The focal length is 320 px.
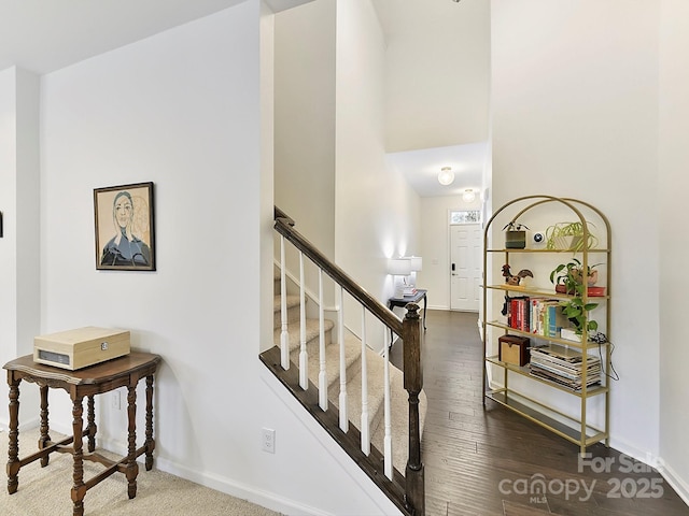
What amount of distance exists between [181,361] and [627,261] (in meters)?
2.92

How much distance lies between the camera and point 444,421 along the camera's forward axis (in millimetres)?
2488

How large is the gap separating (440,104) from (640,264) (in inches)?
114

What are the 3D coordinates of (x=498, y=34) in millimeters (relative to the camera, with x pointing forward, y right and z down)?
(2811, 1363, -1971)

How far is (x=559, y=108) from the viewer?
8.10 feet

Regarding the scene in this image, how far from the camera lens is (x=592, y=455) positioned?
83.0 inches

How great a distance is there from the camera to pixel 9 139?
2.26 m

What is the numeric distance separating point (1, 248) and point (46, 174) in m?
0.64

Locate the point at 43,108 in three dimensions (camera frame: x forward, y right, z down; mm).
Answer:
(2291, -2164, -1080)

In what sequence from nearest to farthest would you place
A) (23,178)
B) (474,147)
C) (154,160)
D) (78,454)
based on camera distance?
(78,454), (154,160), (23,178), (474,147)

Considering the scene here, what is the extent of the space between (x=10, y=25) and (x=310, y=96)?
1.84m

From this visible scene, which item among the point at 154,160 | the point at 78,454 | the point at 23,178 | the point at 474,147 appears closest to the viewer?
the point at 78,454

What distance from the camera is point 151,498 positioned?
169 cm

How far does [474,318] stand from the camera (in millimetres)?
6309

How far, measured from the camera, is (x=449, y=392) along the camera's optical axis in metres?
2.99

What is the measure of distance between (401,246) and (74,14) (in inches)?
177

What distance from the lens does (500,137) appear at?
9.19 feet

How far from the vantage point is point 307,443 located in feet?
5.07

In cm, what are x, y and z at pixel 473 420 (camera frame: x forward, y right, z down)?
(250, 101, 128)

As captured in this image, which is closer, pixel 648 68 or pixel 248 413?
pixel 248 413

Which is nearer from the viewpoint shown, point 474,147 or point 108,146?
point 108,146

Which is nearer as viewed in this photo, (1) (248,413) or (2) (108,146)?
(1) (248,413)

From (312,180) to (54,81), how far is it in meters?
1.93
